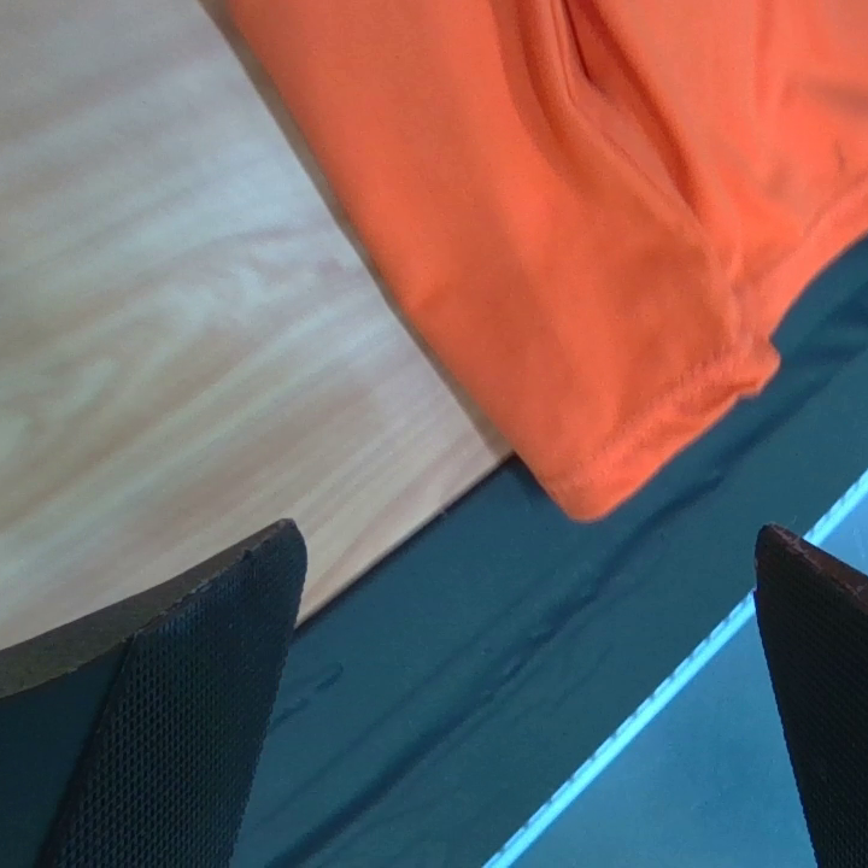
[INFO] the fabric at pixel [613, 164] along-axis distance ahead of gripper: 0.104 metres.
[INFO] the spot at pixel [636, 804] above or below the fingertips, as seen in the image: Below.
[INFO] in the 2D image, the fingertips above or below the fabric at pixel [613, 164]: Below.
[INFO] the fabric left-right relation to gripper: Right.
